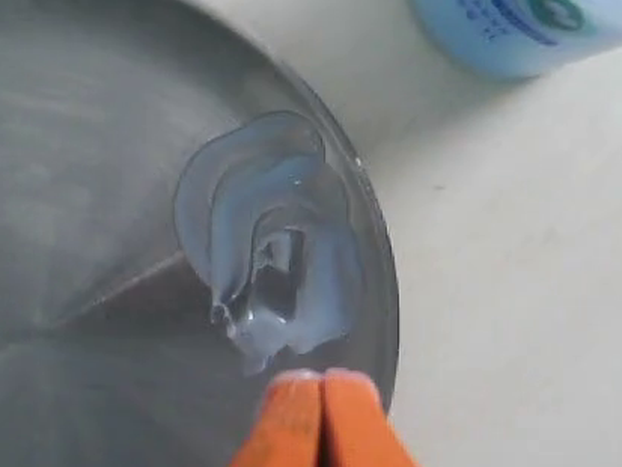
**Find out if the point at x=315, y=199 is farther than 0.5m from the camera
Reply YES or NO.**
NO

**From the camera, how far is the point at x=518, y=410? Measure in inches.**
About 12.1in

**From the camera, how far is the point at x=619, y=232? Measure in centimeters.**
About 31.3cm

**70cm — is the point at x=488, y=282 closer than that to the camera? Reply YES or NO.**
YES

